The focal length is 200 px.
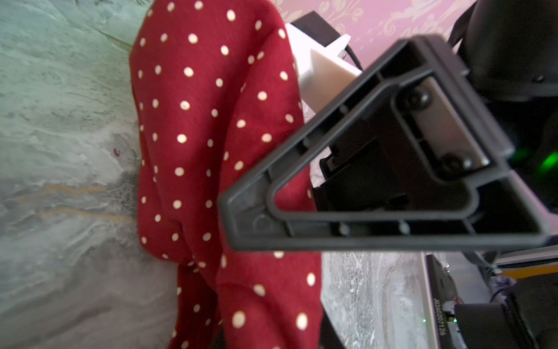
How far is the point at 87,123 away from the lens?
11.3 centimetres

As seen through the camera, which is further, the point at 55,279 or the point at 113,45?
the point at 113,45

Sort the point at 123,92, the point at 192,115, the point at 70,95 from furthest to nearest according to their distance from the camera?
the point at 123,92, the point at 70,95, the point at 192,115

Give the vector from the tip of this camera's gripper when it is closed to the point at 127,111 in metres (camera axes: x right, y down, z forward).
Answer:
(-0.099, -0.087, 0.034)

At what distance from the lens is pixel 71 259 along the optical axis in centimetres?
8.6

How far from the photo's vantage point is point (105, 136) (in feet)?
0.38

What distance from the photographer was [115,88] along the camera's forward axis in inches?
5.16

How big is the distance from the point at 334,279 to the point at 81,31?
0.872 feet

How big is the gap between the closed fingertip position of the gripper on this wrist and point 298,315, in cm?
4.3

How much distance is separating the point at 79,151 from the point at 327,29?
17.4 cm

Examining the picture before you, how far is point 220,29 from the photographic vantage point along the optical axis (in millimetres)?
80

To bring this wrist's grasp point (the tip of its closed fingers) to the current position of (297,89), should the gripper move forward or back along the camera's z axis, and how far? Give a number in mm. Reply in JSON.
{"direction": "back", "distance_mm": 19}

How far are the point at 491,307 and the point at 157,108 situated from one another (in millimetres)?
414

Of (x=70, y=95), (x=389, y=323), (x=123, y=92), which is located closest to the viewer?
(x=70, y=95)

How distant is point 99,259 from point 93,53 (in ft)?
0.42

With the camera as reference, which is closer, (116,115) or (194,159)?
(194,159)

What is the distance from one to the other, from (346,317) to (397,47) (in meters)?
0.19

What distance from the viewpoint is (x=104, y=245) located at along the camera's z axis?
0.311 ft

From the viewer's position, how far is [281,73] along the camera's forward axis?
0.07m

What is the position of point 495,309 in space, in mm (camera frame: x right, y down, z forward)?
(277, 164, 248)

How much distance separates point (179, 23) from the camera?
0.08 metres

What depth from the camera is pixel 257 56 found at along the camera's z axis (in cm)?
7.7

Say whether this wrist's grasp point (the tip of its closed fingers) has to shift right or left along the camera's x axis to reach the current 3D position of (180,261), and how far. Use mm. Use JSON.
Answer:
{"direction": "left", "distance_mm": 49}

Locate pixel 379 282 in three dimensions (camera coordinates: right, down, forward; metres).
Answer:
(0.116, 0.118, 0.222)

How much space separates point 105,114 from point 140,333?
116mm

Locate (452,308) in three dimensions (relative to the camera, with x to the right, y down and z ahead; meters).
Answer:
(0.244, 0.178, 0.271)
